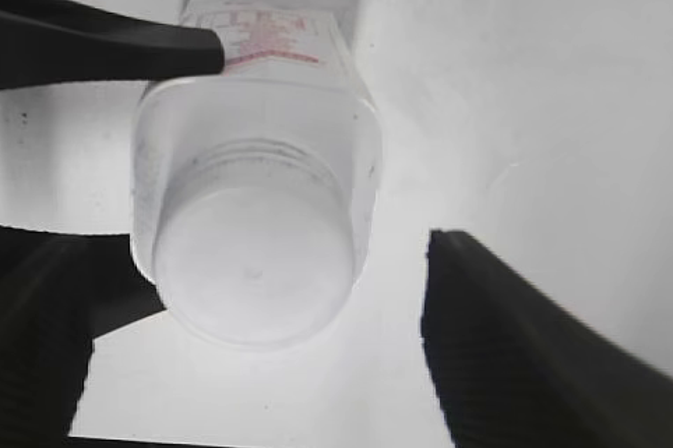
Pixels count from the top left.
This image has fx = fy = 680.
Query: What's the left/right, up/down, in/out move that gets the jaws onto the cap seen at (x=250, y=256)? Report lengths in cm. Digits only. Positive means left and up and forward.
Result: [0.1, 0.1, 0.7]
